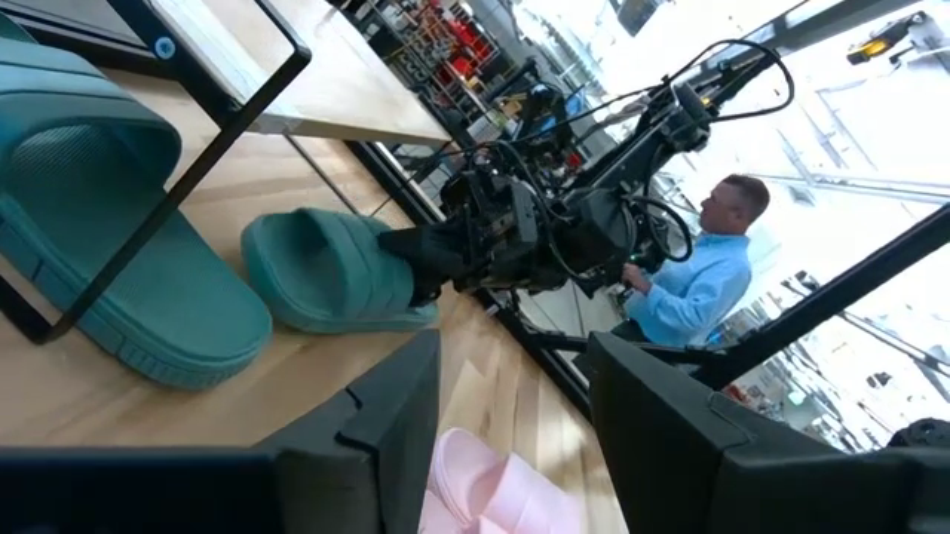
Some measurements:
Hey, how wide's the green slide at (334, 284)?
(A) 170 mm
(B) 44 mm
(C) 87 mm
C
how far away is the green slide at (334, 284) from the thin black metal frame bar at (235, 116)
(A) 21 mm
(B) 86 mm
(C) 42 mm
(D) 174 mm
D
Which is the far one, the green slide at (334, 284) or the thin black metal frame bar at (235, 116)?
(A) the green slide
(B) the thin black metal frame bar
A
